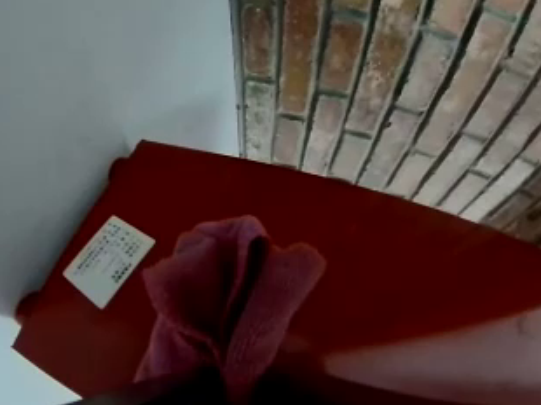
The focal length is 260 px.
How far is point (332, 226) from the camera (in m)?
0.154
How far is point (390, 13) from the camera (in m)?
0.230
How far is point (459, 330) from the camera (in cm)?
11.8
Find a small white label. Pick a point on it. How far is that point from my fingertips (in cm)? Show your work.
Where the fingertips would meet: pixel (251, 357), depth: about 11.0 cm
Small white label: pixel (109, 257), depth: about 15.0 cm
Forward = object depth - fingertip depth = 15.0 - 11.0 = 4.0 cm
Right of the fingertips: about -8.3 cm
Down from the fingertips: about -4.1 cm
Distance = sqrt(forward^2 + right^2 + down^2) = sqrt(4.0^2 + (-8.3)^2 + (-4.1)^2) = 10.1 cm
